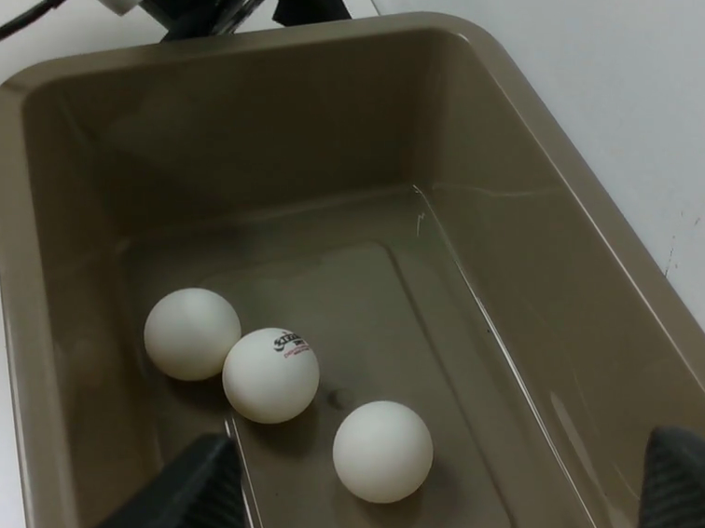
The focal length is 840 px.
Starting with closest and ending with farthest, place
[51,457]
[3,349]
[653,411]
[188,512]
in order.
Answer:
[188,512] → [51,457] → [653,411] → [3,349]

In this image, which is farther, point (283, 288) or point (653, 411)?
point (283, 288)

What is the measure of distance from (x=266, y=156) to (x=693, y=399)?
232 mm

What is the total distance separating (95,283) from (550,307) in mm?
191

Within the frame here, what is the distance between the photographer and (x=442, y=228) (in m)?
0.440

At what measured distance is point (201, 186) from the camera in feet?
1.374

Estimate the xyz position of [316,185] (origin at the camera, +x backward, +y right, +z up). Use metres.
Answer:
(-0.441, -0.018, 0.041)

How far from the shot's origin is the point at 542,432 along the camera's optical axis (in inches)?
14.33

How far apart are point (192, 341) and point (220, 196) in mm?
95

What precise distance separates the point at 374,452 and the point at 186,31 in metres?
0.206

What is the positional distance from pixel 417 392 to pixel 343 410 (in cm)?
3.4

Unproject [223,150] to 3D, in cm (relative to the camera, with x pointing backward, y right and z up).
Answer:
(-40.7, -6.1, 5.4)

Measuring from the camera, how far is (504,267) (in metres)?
0.390

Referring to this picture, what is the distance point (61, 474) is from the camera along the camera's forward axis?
25.1 centimetres

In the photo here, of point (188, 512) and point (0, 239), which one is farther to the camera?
point (0, 239)

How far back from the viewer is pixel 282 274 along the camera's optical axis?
0.415 m

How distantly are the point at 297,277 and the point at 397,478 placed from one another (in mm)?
130

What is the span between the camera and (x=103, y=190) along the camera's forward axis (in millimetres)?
399

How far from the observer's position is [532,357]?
37.5cm

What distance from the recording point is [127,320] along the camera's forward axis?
391 mm

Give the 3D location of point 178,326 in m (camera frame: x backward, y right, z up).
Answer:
(-0.358, -0.072, -0.026)

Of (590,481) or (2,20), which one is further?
(2,20)

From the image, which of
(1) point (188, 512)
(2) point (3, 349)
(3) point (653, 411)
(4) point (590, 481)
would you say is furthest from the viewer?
(2) point (3, 349)
